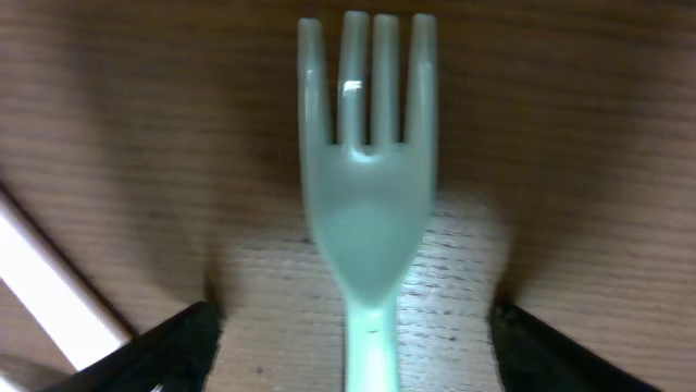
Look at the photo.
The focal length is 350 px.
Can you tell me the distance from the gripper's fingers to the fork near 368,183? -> Approximately 4.4 centimeters.
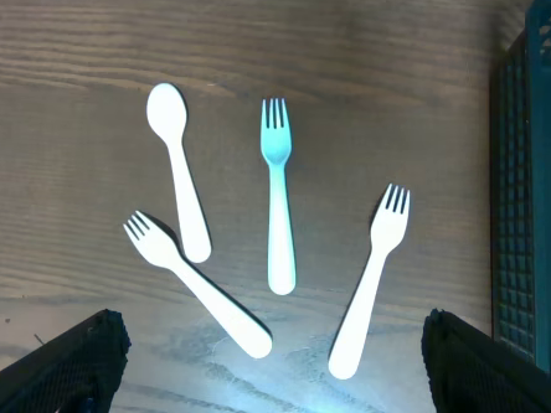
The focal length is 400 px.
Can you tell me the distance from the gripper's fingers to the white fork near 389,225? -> Approximately 24.8 centimeters.
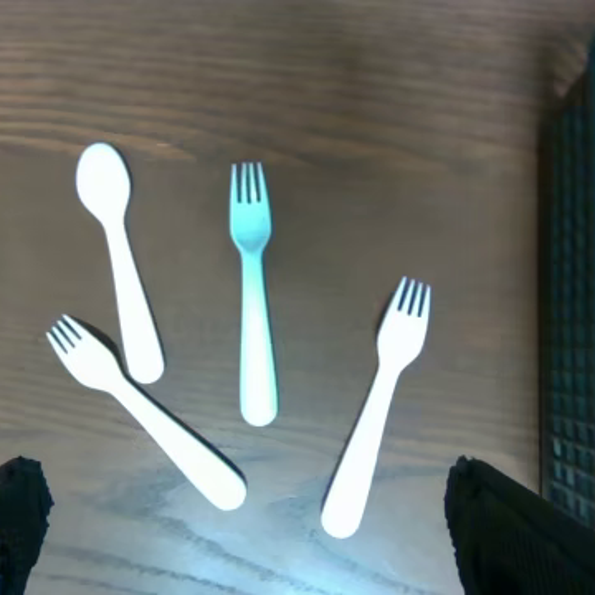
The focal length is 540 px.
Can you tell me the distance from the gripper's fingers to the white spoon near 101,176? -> Approximately 29.2 centimeters.
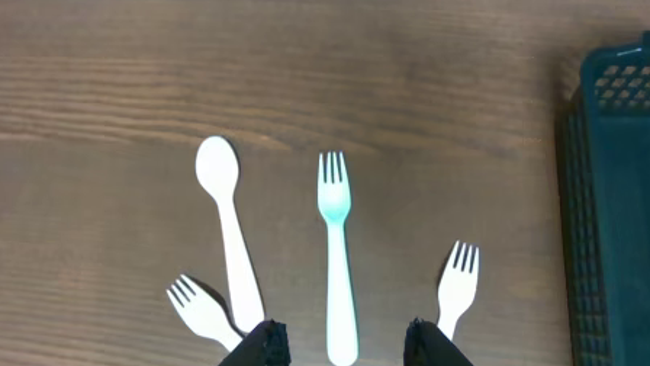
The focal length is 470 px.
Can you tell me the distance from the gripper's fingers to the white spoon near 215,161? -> Approximately 31.3 centimeters.
